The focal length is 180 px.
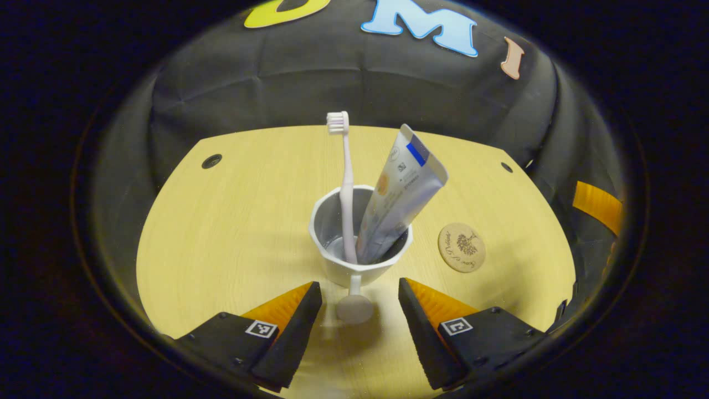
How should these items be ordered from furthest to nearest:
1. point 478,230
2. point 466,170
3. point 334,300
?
1. point 466,170
2. point 478,230
3. point 334,300

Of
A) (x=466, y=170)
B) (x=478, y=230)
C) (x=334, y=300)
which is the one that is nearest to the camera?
(x=334, y=300)

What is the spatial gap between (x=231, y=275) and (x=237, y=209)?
0.125 m

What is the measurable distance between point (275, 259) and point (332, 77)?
492 mm

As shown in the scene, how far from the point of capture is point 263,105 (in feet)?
1.283

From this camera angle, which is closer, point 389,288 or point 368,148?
point 389,288

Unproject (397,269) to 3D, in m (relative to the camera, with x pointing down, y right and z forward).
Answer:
(0.100, 0.057, 0.219)

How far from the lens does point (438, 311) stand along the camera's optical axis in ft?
0.268

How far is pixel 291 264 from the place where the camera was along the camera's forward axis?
0.672 feet

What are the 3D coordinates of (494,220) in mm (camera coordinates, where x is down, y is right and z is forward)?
(39, 298, 291)

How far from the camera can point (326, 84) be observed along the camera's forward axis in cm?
37.3

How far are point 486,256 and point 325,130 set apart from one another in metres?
0.495

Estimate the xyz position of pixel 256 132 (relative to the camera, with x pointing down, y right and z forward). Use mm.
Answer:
(-233, -283, 417)

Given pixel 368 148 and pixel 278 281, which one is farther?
pixel 368 148

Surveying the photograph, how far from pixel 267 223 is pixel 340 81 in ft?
1.439

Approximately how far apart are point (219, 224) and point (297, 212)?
0.139 metres

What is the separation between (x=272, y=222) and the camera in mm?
243

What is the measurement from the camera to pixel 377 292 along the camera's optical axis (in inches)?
7.65

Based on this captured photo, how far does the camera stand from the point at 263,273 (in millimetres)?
190

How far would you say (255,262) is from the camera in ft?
0.646

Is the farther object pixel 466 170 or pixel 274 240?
pixel 466 170

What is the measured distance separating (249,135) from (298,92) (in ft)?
0.639

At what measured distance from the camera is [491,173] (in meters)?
0.413
